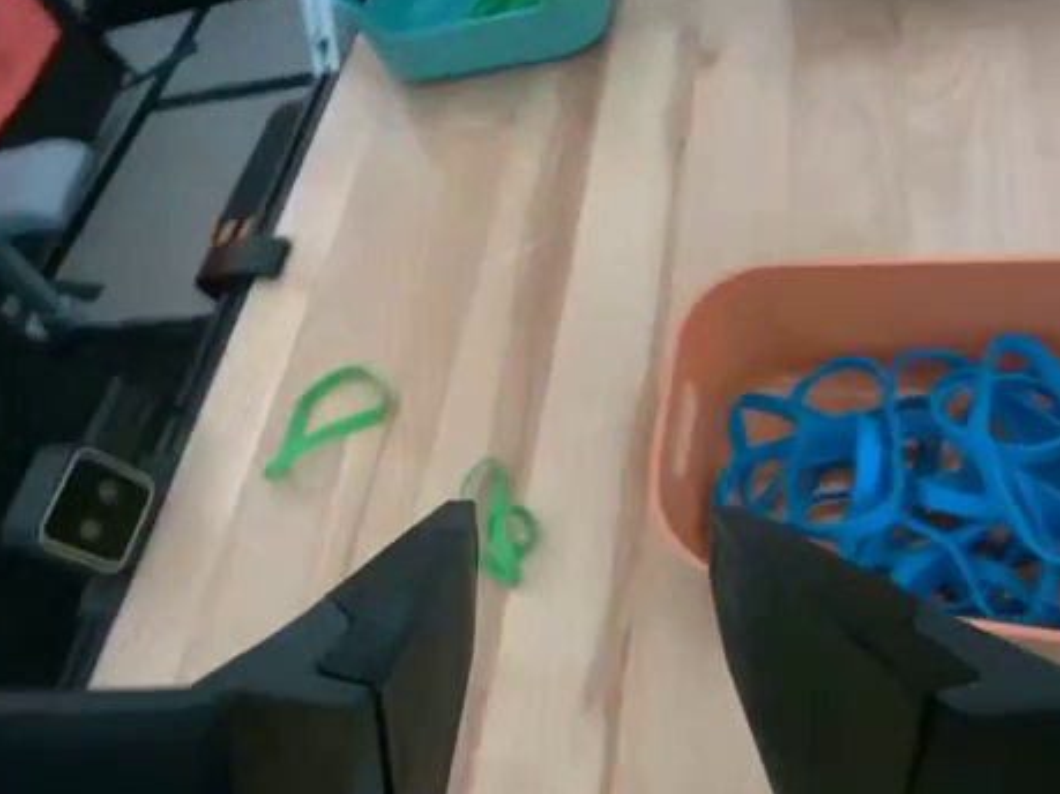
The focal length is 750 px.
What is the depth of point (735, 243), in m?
0.320
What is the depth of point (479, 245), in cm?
36.8
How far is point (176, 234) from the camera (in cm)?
185.6
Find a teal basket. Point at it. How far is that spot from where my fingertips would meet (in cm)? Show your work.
Where the fingertips would meet: pixel (598, 535), depth ~ 10.9 cm
Teal basket: pixel (444, 33), depth ~ 40.4 cm
Forward = object depth - fingertip depth = 40.4 - 10.9 = 29.5 cm
Right of the fingertips ~ -5.5 cm
Down from the fingertips ~ -22.1 cm
Total distance = sqrt(forward**2 + right**2 + down**2) = sqrt(29.5**2 + (-5.5)**2 + (-22.1)**2) = 37.3 cm
